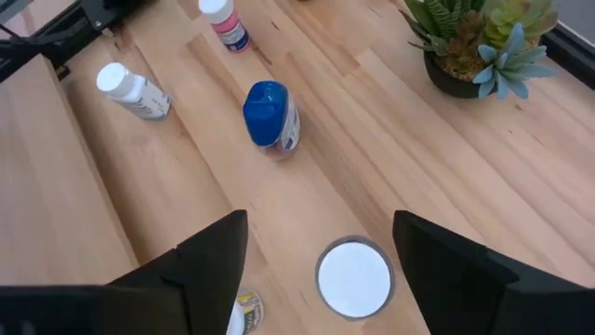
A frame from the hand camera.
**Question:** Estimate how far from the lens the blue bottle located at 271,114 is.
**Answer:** 0.288 meters

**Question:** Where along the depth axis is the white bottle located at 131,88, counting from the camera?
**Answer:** 0.368 meters

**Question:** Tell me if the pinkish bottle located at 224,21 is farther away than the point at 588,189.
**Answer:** yes

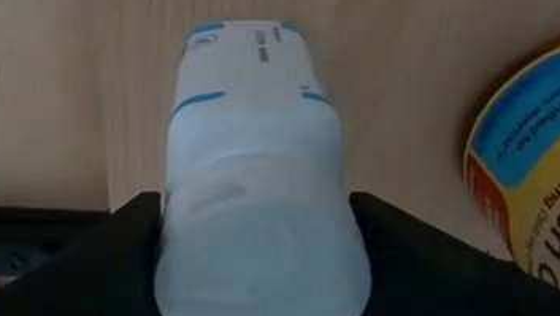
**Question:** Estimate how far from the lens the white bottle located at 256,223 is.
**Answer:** 0.087 meters

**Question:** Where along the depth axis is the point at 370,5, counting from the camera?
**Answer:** 0.151 meters

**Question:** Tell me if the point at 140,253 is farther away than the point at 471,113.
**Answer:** no

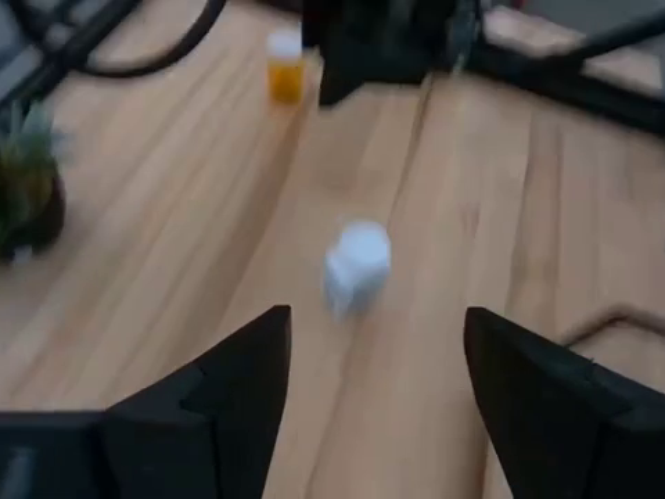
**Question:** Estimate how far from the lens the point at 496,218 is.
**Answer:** 0.486 meters

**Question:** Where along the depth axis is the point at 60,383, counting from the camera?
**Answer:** 0.343 meters

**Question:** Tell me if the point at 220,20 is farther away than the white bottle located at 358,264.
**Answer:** yes

